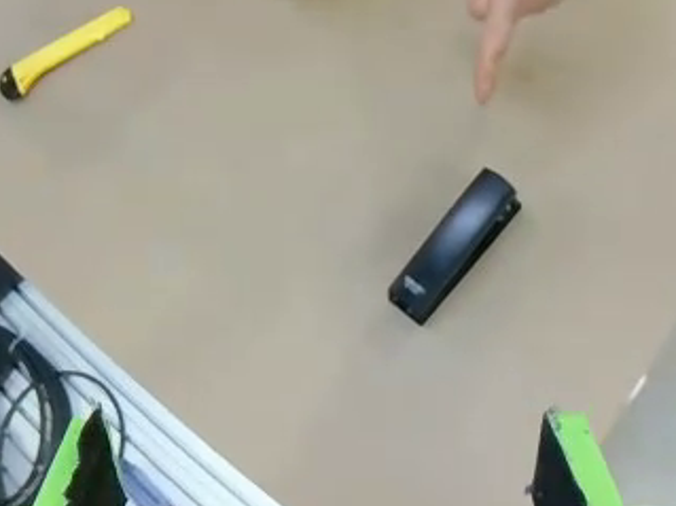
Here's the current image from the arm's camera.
Operator: Does the spot at pixel (32, 301) appear deeper in the image than the spot at pixel (594, 149)? Write 1 for yes and 0 for no.
Robot: 1
Operator: how far is the spot at pixel (49, 293) from the spot at pixel (32, 301) in real life
Robot: 184 millimeters
Operator: For this image, determine the depth of the spot at pixel (49, 293).
Robot: 614 millimeters
